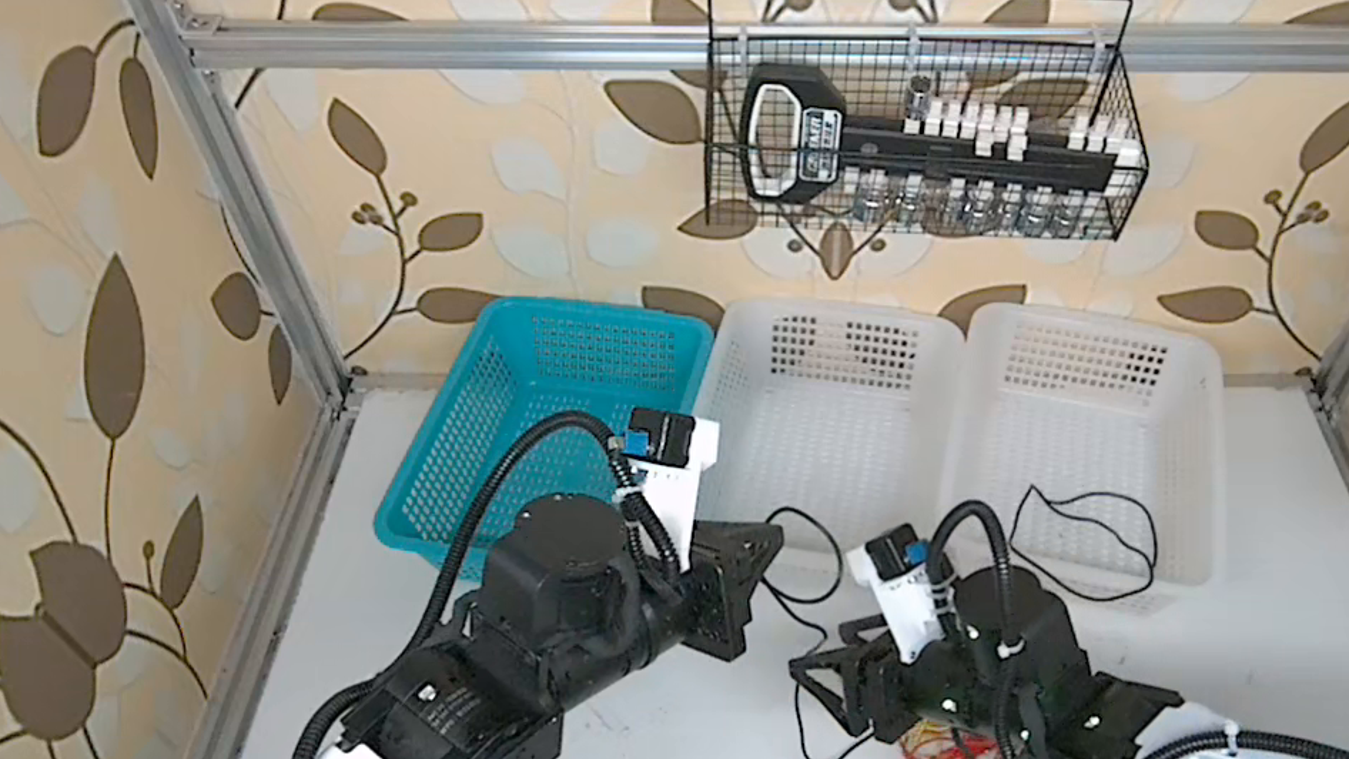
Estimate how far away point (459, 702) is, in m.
0.51
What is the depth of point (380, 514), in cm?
97.9
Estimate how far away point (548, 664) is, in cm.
51.6
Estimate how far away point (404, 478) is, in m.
1.01
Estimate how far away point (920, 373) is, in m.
1.16
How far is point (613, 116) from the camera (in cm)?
99.9
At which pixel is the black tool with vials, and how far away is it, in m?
(961, 161), 0.838 m
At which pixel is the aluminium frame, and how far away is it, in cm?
(244, 164), 102.8 cm
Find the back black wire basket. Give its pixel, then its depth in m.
(830, 110), 0.834 m
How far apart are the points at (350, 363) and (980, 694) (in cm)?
90.6
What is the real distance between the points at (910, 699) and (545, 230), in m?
0.64
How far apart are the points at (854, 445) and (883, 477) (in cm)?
5.1
